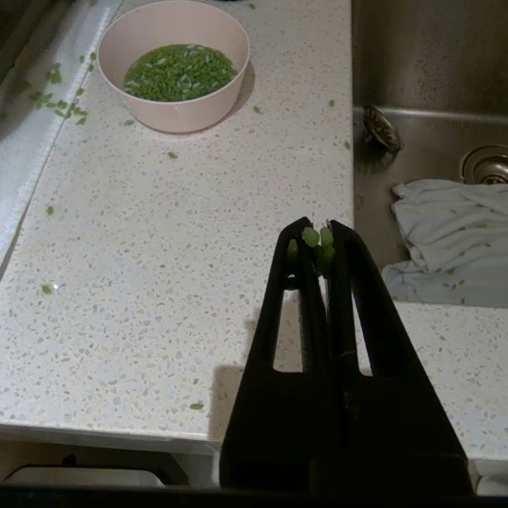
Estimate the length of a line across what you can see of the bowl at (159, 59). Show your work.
Real size ≈ 12.2 cm
Opposite edges: (101, 41), (240, 85)
Size in pixels = sqrt((240 - 101)^2 + (85 - 41)^2) = 146 px
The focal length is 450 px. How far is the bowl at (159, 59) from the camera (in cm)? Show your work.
Depth = focal length * real size / size in pixels = 450 * 12.2 / 146 = 37.6 cm
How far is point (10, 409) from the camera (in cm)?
29.6
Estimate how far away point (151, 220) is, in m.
0.353
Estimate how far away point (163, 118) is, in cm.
36.7
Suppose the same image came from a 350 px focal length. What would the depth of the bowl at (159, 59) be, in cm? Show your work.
Depth = focal length * real size / size in pixels = 350 * 12.2 / 146 = 29.2 cm
